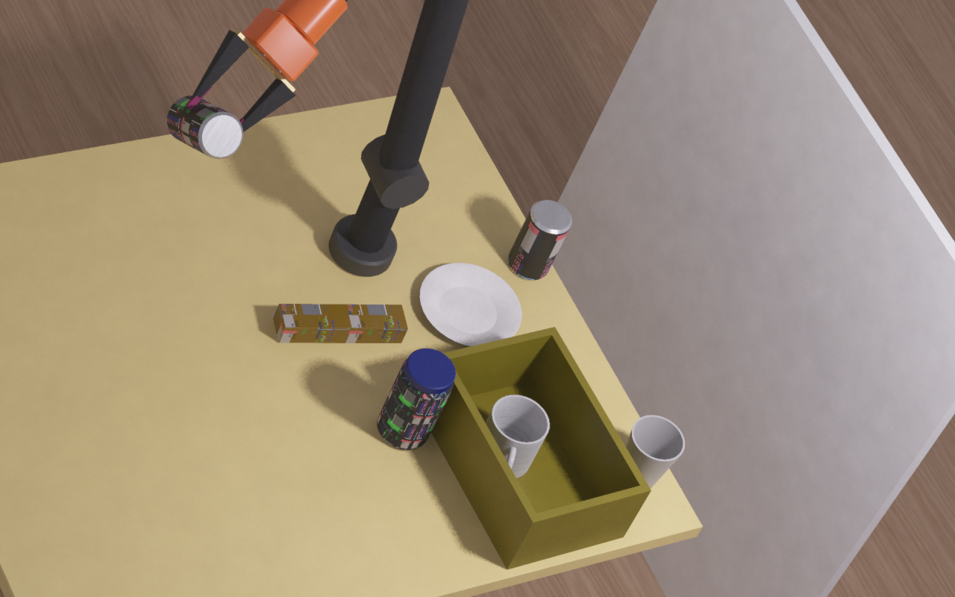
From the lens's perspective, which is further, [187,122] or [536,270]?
[536,270]

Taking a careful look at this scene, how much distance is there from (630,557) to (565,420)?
89.7 cm

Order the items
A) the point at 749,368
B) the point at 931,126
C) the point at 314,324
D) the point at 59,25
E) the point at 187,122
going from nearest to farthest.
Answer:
the point at 187,122, the point at 314,324, the point at 749,368, the point at 59,25, the point at 931,126

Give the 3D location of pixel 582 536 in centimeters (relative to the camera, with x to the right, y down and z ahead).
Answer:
(14.9, 33.9, 444.5)

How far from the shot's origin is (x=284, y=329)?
14.839 feet

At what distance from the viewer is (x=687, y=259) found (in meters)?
5.133

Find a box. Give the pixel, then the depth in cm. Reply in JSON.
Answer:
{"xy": [339, 323], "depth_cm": 455.6}

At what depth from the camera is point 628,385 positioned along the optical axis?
17.590 feet

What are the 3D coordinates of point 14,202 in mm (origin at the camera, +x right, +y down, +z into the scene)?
(-676, -140, 4563)

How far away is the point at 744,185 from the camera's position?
195.01 inches

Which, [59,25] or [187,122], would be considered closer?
[187,122]

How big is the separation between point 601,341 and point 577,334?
68.3cm

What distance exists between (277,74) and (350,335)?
0.456 meters

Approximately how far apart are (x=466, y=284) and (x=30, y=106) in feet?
4.122

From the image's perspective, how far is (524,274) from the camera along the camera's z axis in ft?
15.609

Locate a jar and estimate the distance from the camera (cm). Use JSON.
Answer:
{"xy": [416, 398], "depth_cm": 439.9}

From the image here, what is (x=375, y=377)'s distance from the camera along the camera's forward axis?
4561 millimetres

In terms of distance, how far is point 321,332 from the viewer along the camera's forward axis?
14.926 ft

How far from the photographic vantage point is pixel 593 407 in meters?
4.493
